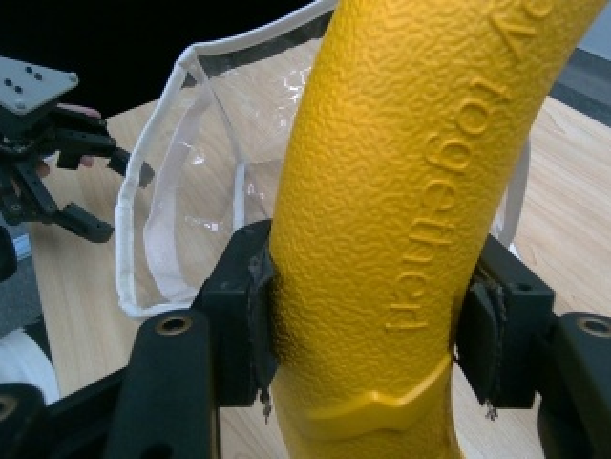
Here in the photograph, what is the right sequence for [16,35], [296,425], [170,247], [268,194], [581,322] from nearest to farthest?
[581,322] → [296,425] → [170,247] → [268,194] → [16,35]

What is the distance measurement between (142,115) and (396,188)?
0.589m

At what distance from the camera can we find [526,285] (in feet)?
0.237

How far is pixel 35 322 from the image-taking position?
1.557 feet

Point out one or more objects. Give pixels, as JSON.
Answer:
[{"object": "yellow ring", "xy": [417, 192]}]

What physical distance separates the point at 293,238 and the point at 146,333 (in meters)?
0.029

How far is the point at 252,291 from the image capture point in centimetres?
7.4

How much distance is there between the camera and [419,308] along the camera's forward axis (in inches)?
2.86

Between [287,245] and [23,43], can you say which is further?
[23,43]

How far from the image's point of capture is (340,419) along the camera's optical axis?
7.9 cm

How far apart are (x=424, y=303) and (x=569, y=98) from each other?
1.784 m

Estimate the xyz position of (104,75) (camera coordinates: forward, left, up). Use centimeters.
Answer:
(111.3, 53.0, 40.6)

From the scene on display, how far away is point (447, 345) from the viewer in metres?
0.080

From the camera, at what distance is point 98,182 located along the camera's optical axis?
49.1 centimetres

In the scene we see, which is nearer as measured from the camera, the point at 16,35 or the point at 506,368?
the point at 506,368

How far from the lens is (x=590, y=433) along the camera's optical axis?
0.053 metres

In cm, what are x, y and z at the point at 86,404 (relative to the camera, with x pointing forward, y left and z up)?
(6.4, 3.3, -2.6)
